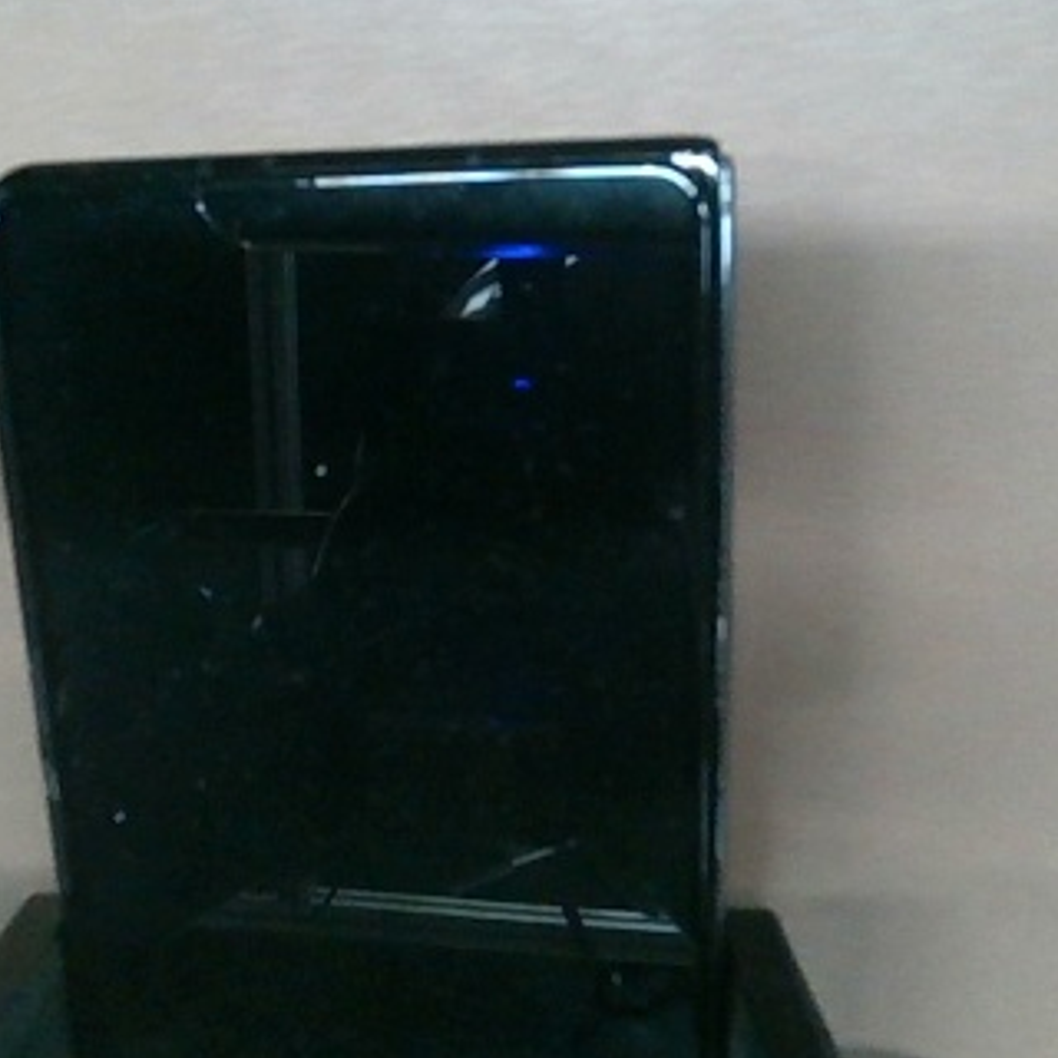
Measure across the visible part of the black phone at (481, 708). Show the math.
Physical size ≈ 7.2 cm
Endpoints: (41, 718), (722, 704)
Size in pixels = √((722 − 41)² + (718 − 704)²) = 681 px
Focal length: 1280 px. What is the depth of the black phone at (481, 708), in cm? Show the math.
Distance from the camera = focal length × physical size / size in pixels = 1280 × 7.2 / 681 = 13.5 cm
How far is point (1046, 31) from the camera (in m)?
0.123
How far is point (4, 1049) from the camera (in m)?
0.126
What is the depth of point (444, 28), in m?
0.125
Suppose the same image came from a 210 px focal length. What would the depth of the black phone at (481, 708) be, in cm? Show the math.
Distance from the camera = focal length × physical size / size in pixels = 210 × 7.2 / 681 = 2.2 cm
